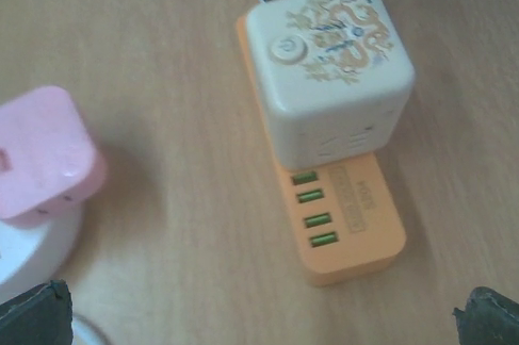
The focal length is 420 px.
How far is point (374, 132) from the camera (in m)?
0.177
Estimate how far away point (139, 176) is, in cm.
24.4
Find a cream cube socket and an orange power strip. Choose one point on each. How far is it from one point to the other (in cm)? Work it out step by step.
Cream cube socket: pixel (334, 69), depth ~ 15.5 cm
Orange power strip: pixel (347, 229), depth ~ 18.9 cm
Gap across the image ~ 6.6 cm
Depth gap = 18.9 - 15.5 = 3.4 cm
Total distance = sqrt(gap across the image**2 + depth gap**2) = sqrt(6.6**2 + 3.4**2) = 7.4 cm
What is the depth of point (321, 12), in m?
0.166
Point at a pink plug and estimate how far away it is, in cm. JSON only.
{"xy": [37, 160], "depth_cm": 20.1}
